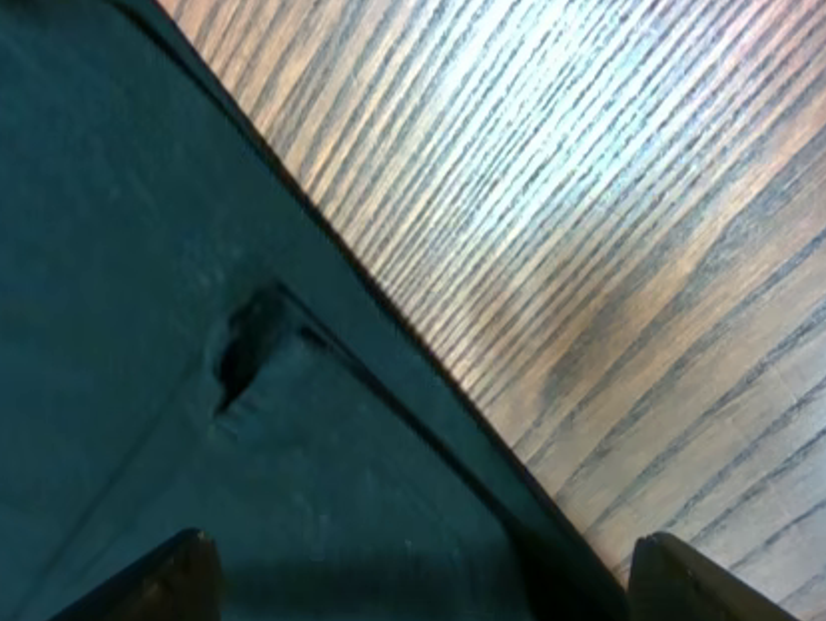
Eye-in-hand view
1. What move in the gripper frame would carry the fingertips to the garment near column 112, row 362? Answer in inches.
Using the gripper's own axes, the move from the fingertips to the garment near column 112, row 362 is 4.1in left, 1.1in down and 4.7in forward.
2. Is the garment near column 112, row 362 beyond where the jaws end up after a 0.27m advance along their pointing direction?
no
